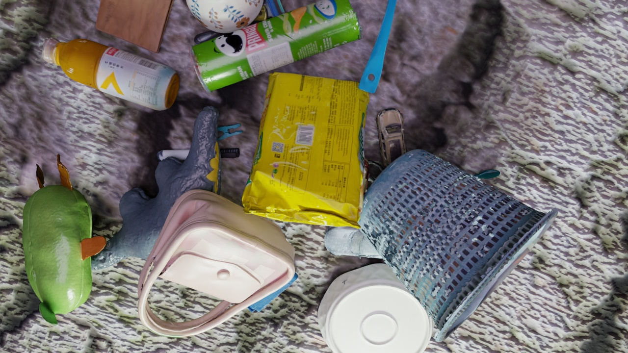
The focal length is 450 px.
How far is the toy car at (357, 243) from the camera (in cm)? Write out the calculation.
Opposite edges: (324, 243), (375, 247)
Physical span ≈ 8.4 cm
Span in pixels = √((375 − 324)² + (247 − 243)²) = 51 px
Distance = focal length × physical span ÷ span in pixels = 450 × 8.4 ÷ 51 = 74.1 cm
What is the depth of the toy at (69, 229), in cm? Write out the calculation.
Opposite edges: (37, 165), (86, 300)
Physical span ≈ 22.0 cm
Span in pixels = √((86 − 37)² + (300 − 165)²) = 144 px
Distance = focal length × physical span ÷ span in pixels = 450 × 22.0 ÷ 144 = 68.8 cm
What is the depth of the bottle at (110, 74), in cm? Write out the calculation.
Opposite edges: (42, 47), (178, 93)
Physical span ≈ 21.1 cm
Span in pixels = √((178 − 42)² + (93 − 47)²) = 144 px
Distance = focal length × physical span ÷ span in pixels = 450 × 21.1 ÷ 144 = 65.9 cm
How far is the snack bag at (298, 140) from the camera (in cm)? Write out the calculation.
Opposite edges: (304, 75), (304, 223)
Physical span ≈ 20.4 cm
Span in pixels = 223 − 75 = 148 px
Distance = focal length × physical span ÷ span in pixels = 450 × 20.4 ÷ 148 = 62.0 cm
